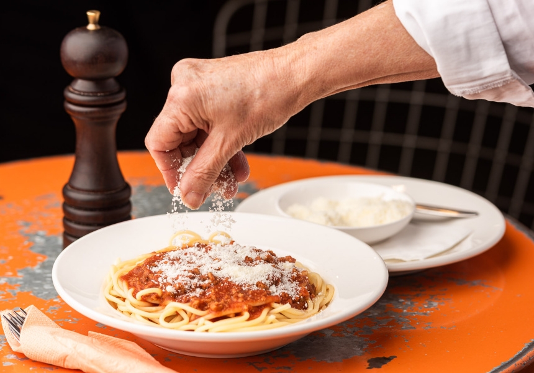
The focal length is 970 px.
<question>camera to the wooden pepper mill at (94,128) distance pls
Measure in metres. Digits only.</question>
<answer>0.898</answer>
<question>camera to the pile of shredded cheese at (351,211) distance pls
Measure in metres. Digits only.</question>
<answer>0.932</answer>
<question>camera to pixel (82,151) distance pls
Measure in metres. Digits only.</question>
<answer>0.903</answer>
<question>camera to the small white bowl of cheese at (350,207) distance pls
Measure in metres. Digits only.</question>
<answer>0.948</answer>
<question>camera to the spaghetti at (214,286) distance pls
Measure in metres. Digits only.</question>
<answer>0.746</answer>
